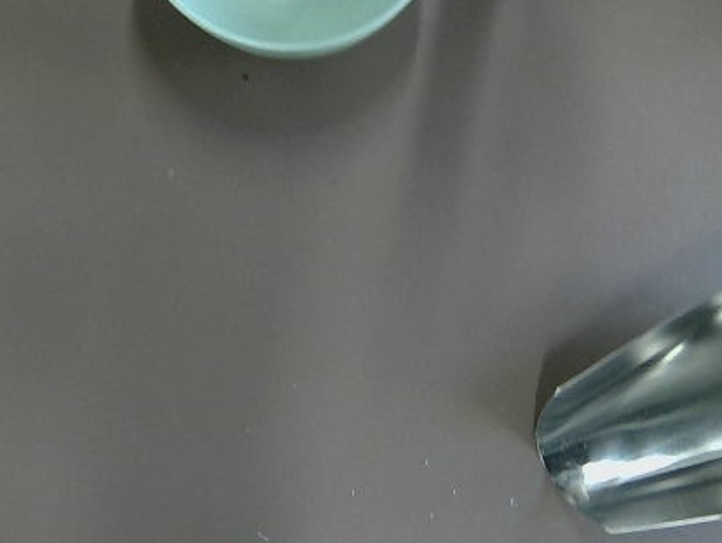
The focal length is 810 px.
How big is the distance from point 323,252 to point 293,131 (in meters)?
0.059

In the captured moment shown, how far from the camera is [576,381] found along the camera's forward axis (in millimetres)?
363

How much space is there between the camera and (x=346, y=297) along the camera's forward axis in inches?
15.02

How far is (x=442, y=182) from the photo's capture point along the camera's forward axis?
0.387 metres

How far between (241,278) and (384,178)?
0.083 meters

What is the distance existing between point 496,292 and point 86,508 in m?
0.218

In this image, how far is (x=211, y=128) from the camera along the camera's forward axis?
0.384 m

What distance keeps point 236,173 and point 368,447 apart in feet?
0.472

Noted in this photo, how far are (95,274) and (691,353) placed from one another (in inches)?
10.78

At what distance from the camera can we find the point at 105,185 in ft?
1.248

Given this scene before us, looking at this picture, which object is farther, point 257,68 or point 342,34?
point 257,68

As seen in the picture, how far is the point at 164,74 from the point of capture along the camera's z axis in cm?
38.5

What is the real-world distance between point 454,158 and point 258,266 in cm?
10.6

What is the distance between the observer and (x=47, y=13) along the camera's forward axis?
38.4 centimetres

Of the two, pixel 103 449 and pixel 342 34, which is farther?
pixel 103 449

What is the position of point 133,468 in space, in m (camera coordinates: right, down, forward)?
(-0.107, 0.092, 0.373)

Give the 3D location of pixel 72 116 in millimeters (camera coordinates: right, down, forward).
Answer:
(-137, -74, 382)

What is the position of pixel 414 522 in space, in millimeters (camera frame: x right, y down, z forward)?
(25, 118, 376)

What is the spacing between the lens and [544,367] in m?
0.383

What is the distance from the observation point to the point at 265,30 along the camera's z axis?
37.6 cm
